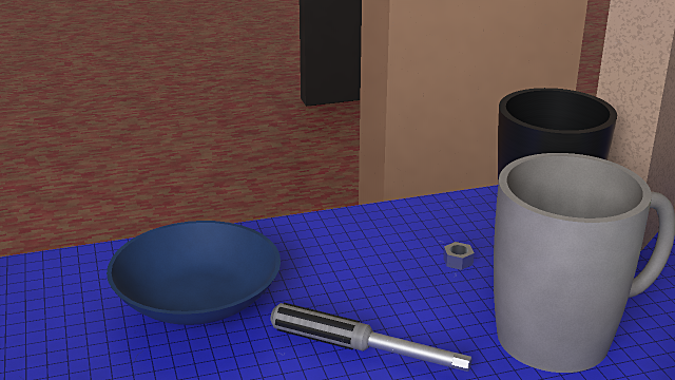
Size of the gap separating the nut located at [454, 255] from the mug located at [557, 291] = 5.4 cm
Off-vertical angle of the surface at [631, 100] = 0°
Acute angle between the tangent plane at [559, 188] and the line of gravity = 1°
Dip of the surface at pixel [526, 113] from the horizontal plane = 87°
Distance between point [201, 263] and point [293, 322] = 10.3 cm
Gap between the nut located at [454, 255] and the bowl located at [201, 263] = 12.1 cm
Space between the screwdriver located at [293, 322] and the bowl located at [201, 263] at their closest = 1.1 cm
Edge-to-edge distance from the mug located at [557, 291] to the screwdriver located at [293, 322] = 2.9 cm
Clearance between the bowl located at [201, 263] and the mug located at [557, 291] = 13.8 cm
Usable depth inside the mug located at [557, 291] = 10.5 cm
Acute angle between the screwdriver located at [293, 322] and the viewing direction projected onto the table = 68°
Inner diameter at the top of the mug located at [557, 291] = 7.7 cm
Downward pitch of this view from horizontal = 28°
